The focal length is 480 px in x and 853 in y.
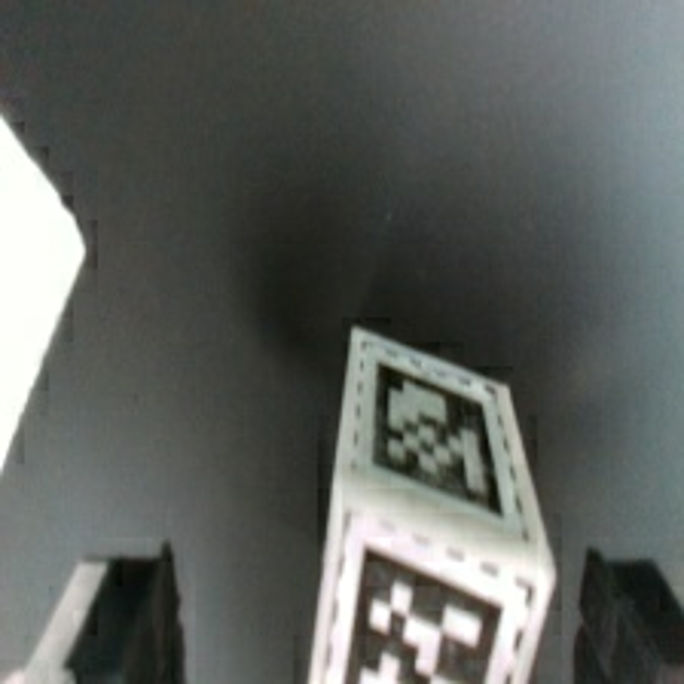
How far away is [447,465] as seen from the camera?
2.95 inches

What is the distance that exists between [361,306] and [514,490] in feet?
0.109

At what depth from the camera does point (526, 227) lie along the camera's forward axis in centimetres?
8.6

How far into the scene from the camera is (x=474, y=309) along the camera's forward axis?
0.090 meters

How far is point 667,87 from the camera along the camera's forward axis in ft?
0.258

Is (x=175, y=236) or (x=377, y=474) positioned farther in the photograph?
(x=175, y=236)

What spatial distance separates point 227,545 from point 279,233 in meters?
0.043

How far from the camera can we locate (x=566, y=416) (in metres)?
0.093

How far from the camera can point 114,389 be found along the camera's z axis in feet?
0.332

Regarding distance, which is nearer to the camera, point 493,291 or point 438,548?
point 438,548

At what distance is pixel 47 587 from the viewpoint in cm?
11.5

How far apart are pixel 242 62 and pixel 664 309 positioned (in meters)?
0.079

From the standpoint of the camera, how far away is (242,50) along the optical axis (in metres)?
0.084

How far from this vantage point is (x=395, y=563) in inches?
2.68

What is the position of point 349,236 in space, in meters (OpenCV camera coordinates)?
(0.001, -0.010, 0.089)

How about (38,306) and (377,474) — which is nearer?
(377,474)

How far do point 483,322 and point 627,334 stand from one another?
0.026 metres

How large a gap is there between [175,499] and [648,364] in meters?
0.096

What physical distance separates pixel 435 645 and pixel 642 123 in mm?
59

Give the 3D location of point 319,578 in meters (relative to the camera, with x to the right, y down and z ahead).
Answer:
(-0.006, 0.030, 0.107)

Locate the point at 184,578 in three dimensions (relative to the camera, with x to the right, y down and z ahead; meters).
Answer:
(-0.037, 0.031, 0.111)
